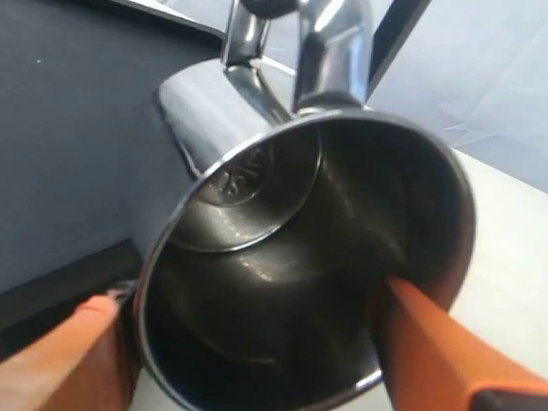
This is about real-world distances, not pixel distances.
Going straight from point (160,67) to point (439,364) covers 21.0 cm.
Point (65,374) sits 7.4 cm from the camera.
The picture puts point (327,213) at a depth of 15.8 cm.
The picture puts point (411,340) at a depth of 9.5 cm.
